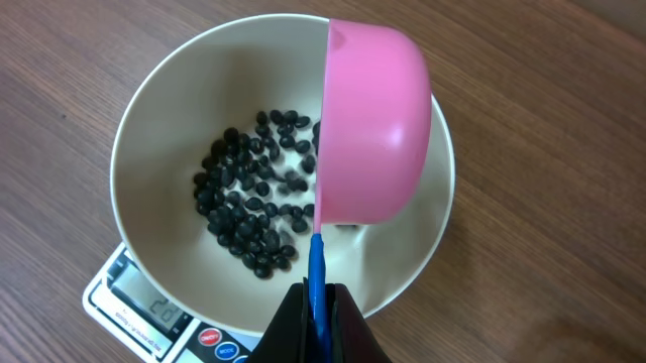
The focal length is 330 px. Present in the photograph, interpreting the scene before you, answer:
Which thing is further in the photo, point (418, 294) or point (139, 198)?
point (418, 294)

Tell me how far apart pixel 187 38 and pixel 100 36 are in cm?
7.8

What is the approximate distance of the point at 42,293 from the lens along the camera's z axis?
0.234m

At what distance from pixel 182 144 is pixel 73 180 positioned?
0.129m

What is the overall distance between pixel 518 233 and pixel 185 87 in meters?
0.264

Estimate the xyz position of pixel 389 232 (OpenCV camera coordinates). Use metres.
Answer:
(0.041, 0.030, 0.191)

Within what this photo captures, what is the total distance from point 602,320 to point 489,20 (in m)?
0.273

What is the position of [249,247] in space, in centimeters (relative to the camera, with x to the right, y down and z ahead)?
(-4.3, 4.1, 20.4)

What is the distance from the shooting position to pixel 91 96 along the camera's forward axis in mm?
278

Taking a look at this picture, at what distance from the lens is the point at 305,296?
82 millimetres

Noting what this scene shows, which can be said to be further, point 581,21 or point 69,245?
point 581,21

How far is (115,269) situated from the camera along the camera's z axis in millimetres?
221

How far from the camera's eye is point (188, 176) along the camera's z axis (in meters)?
0.207

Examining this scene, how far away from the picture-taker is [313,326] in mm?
76

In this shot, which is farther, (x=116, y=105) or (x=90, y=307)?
(x=116, y=105)

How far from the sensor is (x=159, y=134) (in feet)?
0.596

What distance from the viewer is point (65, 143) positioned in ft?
0.872
